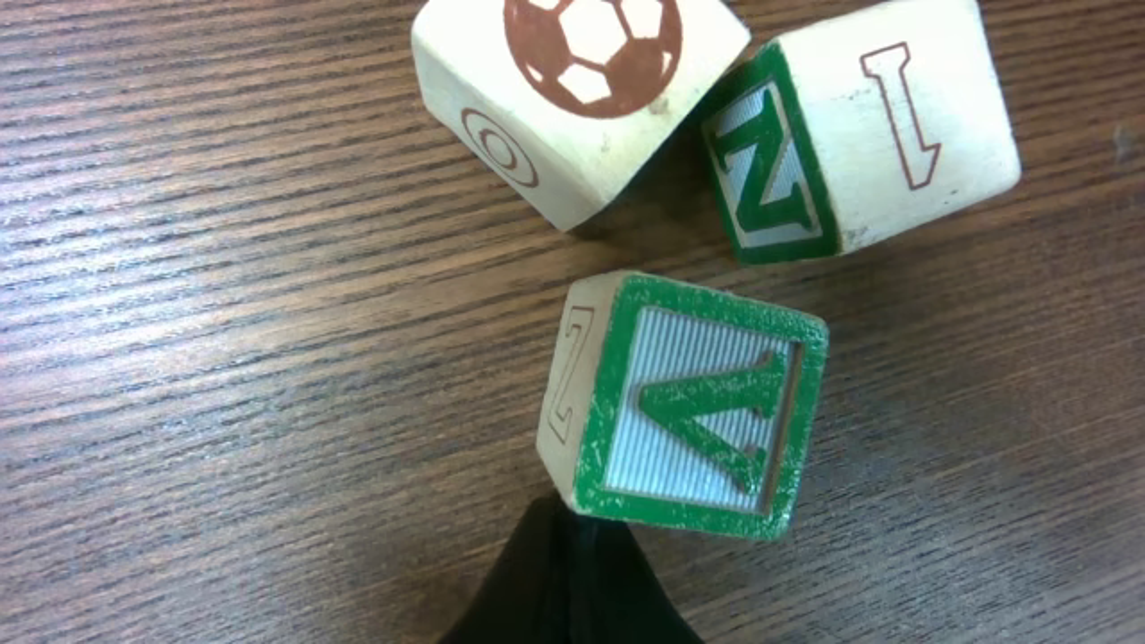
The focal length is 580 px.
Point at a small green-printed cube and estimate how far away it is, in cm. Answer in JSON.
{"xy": [677, 410], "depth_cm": 7.3}
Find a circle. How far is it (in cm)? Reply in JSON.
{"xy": [594, 47], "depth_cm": 6.9}
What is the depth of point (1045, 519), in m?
0.120
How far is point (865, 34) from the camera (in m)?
0.076
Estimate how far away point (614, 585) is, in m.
0.064
